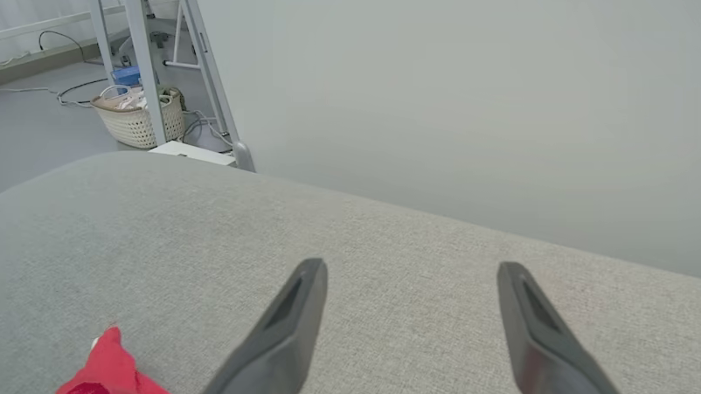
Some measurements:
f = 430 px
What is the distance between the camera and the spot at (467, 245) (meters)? 0.38 meters, roughly.
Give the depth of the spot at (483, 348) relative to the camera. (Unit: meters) Its depth is about 0.28 meters.
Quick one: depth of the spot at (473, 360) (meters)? Around 0.27 meters.
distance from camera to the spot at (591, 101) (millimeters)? Depth: 463 millimeters.
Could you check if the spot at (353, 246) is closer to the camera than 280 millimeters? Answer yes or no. No
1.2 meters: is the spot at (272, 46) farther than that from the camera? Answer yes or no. No
